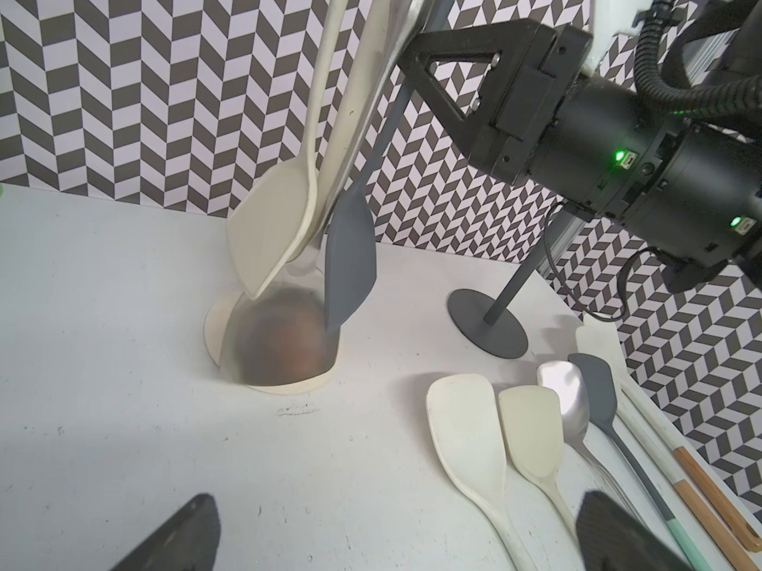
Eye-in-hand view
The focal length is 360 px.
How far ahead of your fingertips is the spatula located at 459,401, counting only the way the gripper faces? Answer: 22.2 centimeters
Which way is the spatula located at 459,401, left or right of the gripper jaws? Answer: right
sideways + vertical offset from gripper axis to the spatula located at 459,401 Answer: 8.5 centimeters right, 17.6 centimeters down
